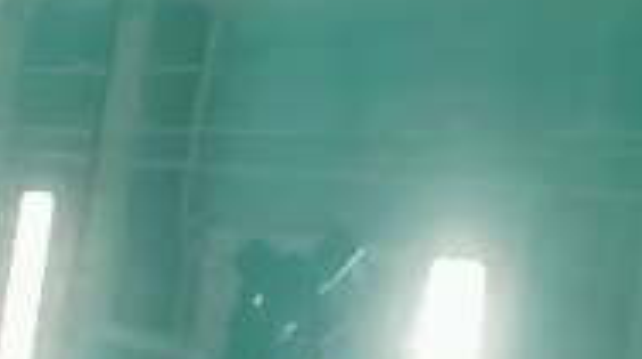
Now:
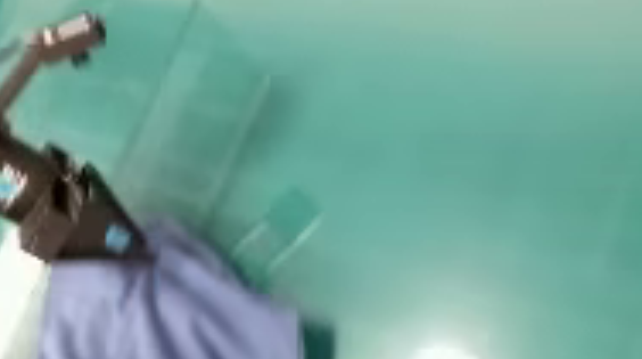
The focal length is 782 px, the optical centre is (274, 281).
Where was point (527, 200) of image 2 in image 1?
[376, 103]
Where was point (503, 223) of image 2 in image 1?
[356, 138]
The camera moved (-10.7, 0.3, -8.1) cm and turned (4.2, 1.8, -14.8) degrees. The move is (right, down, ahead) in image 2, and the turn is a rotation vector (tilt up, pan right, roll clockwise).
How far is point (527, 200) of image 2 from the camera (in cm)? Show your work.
In image 1: (376, 103)
Lens distortion: small
Without the rotation = (376, 103) rotated by (-4.2, -1.8, 14.8) degrees = (384, 191)
Parallax in x = 384 - 527 = -143 px
Pixels from centre = 384 - 274 = 110 px
Depth = (focal length × move right - pixels from centre × move ahead) / parallax = (782 × (-10.7) - 110 × (-8.1)) / (-143) = (-8367.4 - (-891)) / (-143) = -7476.4 / (-143) = 52.3 cm
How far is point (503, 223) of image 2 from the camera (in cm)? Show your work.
In image 1: (356, 138)
Lens distortion: small
Without the rotation = (356, 138) rotated by (-4.2, -1.8, 14.8) degrees = (357, 218)
Parallax in x = 357 - 503 = -146 px
Pixels from centre = 357 - 274 = 83 px
Depth = (focal length × move right - pixels from centre × move ahead) / parallax = (782 × (-10.7) - 83 × (-8.1)) / (-146) = (-8367.4 - (-672.3)) / (-146) = -7695.1 / (-146) = 52.7 cm
